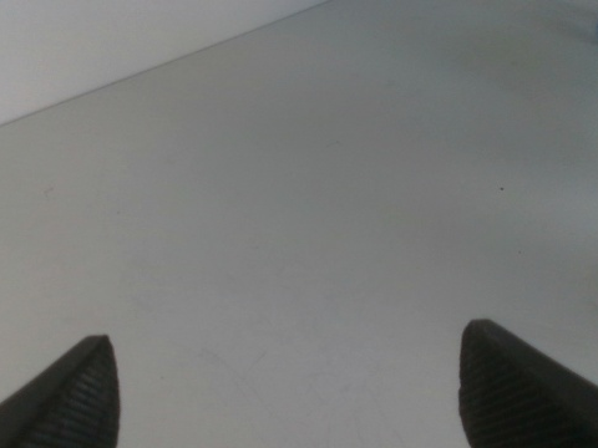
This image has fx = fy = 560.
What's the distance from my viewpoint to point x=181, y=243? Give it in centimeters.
48.1

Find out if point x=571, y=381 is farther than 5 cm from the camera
yes

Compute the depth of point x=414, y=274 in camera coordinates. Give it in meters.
0.453

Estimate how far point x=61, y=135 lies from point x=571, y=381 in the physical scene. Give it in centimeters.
57.6

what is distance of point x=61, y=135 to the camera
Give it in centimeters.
57.6

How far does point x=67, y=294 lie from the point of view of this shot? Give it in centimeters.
45.2

